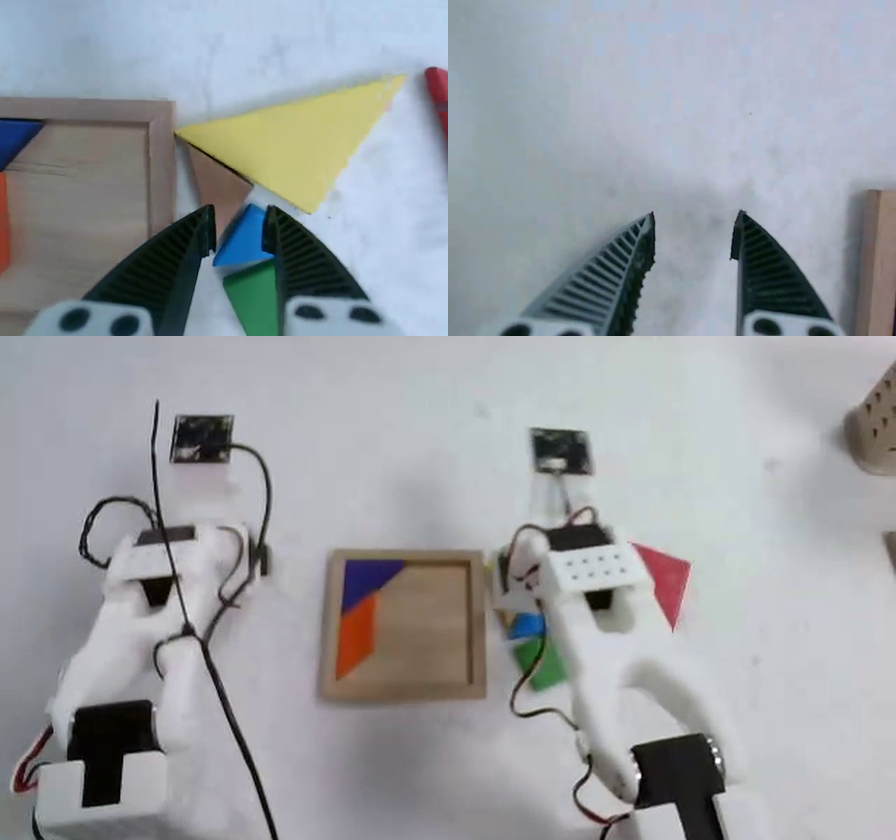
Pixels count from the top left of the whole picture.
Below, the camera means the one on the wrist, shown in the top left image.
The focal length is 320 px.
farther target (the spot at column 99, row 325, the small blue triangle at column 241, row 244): The small blue triangle at column 241, row 244.
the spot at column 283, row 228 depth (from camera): 110 mm.
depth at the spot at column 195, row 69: 146 mm.
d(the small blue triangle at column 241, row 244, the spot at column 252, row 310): 37 mm.
